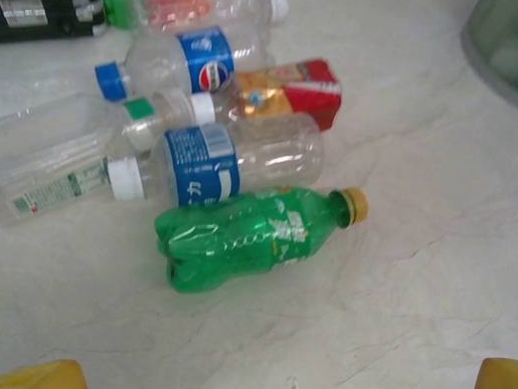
What lateral direction should the gripper take to retreat from the blue label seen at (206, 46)?
[A] left [B] right
[B] right
Will moving the gripper forward by 0.1m undershoot the green bottle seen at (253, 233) at the fingertips?
[A] No [B] Yes
[B] Yes
Tell me the move, in the camera's own directions (left/right, up/down, forward/back), that brings the green bottle seen at (253, 233) to where the blue label seen at (206, 46) is.
[A] 0.044m left, 0.160m down and 0.072m forward [B] 0.044m right, 0.160m down and 0.072m forward [C] 0.044m right, 0.160m up and 0.072m forward [D] 0.044m left, 0.160m up and 0.072m forward
[D] 0.044m left, 0.160m up and 0.072m forward
